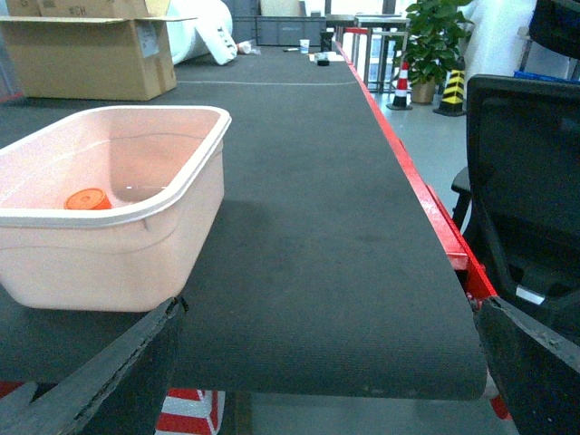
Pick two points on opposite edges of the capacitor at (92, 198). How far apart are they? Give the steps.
Physical span ~ 4.8 cm
Edge pixels: (67, 198), (108, 198)
Apparent span = 108 - 67 = 41 px
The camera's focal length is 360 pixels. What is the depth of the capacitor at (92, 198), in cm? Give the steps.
Distance from the camera = focal length * physical span / apparent span = 360 * 4.8 / 41 = 42.1 cm
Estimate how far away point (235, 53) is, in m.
2.08
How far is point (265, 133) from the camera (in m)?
0.94
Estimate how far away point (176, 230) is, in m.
0.35
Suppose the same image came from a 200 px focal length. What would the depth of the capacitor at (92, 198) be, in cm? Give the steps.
Distance from the camera = focal length * physical span / apparent span = 200 * 4.8 / 41 = 23.4 cm
